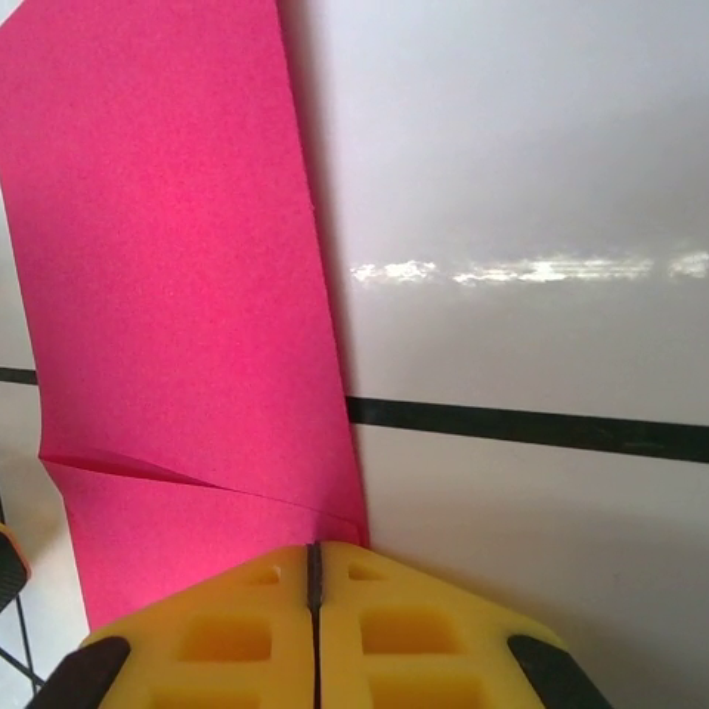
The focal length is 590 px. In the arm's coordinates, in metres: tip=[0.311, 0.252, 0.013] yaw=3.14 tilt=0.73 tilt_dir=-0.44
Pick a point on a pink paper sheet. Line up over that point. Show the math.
Pink paper sheet: pixel (142, 114)
Where the gripper would land: (327, 569)
Error right in the image ~ -0.036 m
Error up in the image ~ 0.076 m
Image right, in the arm's axes = (cos(yaw), sin(yaw)) = (cos(3.14), sin(3.14)) = (-1.000, 0.002)
Image up, in the arm's axes = (-sin(yaw), cos(yaw)) = (-0.002, -1.000)
Move = error right * image right + error up * image up = -0.036 * (-1.000, 0.002) + 0.076 * (-0.002, -1.000) = (0.036, -0.076) m
Target = tip + move = (0.311, 0.252) + (0.036, -0.076) = (0.347, 0.176) m
Length of the move = sqrt(0.036**2 + (-0.076)**2) = 0.084 m
Already lined up (within 0.02 m)? 0.084 >= 0.02, so no
